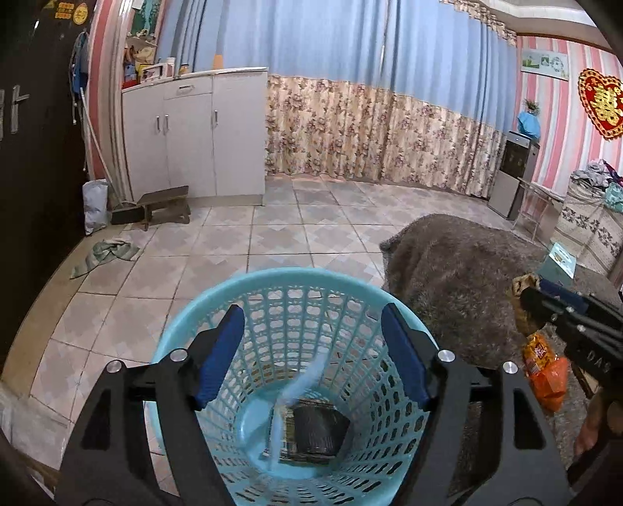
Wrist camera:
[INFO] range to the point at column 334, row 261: 116 centimetres
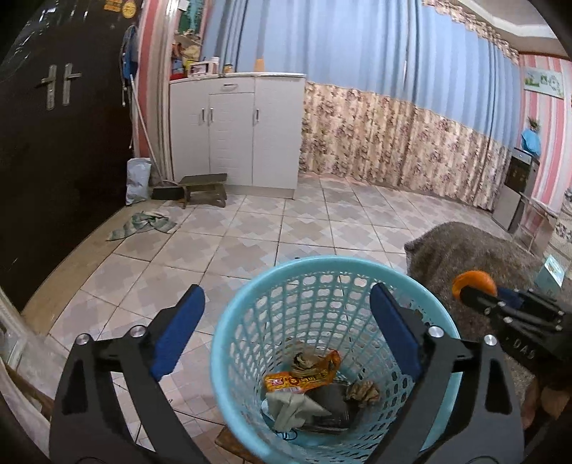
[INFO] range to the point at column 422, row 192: 219 centimetres
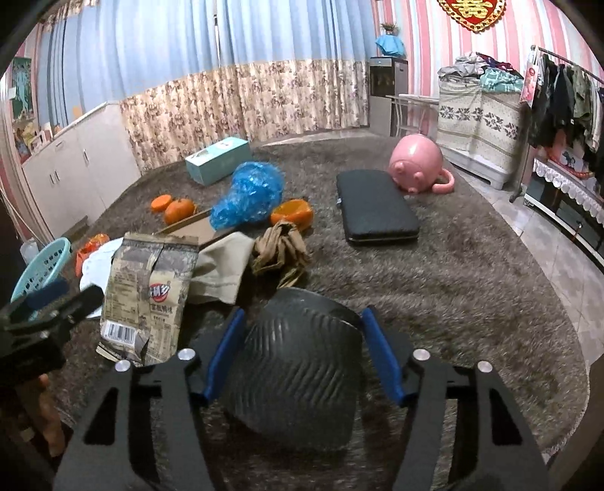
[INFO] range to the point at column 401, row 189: 31 centimetres
